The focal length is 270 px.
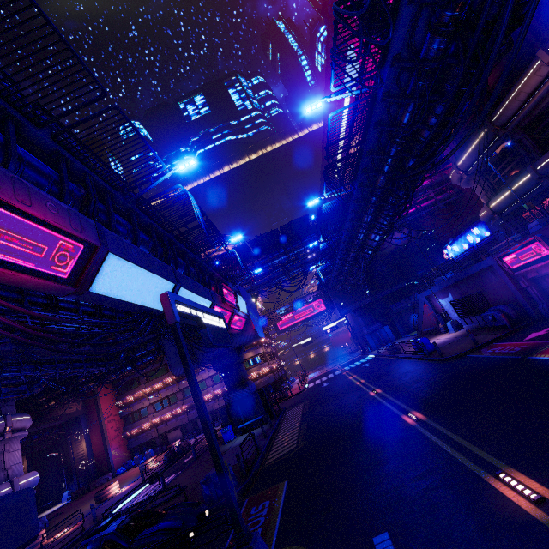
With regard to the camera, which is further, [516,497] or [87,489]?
[87,489]

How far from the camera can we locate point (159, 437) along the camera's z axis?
4109 centimetres

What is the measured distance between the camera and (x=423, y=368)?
19.1 m

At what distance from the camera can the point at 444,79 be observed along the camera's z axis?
10.8 meters

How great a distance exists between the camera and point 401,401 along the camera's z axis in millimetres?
14477

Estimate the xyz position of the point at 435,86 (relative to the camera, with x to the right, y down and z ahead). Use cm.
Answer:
(651, -762, 1111)

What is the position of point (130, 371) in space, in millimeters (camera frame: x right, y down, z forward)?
(-16799, 11283, 32094)

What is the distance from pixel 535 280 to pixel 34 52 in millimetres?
25363

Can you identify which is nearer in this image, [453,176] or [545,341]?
[545,341]

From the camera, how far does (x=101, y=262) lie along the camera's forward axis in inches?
341

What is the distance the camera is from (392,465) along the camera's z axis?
343 inches

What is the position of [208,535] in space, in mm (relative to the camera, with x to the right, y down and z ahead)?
(-2352, 9241, 9711)

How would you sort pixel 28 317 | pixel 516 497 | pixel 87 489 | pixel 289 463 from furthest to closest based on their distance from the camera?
pixel 87 489
pixel 289 463
pixel 28 317
pixel 516 497

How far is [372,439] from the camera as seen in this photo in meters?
11.3

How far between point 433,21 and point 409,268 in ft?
139

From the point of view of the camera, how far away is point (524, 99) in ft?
58.4

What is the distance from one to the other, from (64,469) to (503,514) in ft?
168

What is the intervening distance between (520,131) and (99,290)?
2745cm

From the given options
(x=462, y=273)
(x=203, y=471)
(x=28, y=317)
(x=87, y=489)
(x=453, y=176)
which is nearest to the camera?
(x=28, y=317)

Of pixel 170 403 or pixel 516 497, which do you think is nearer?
pixel 516 497

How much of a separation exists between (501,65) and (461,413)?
23.4 metres

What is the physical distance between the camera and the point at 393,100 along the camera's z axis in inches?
454

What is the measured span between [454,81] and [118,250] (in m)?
14.0
